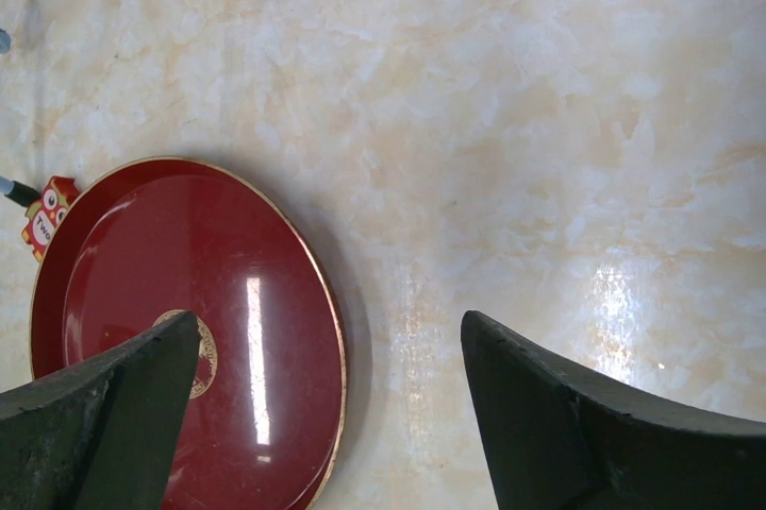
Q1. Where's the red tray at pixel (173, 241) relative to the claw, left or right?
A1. Left

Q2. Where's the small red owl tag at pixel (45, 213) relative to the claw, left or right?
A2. Left

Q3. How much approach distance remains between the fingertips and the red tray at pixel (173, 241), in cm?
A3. 16.4 cm

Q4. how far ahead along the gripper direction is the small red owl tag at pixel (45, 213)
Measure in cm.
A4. 20.9 cm

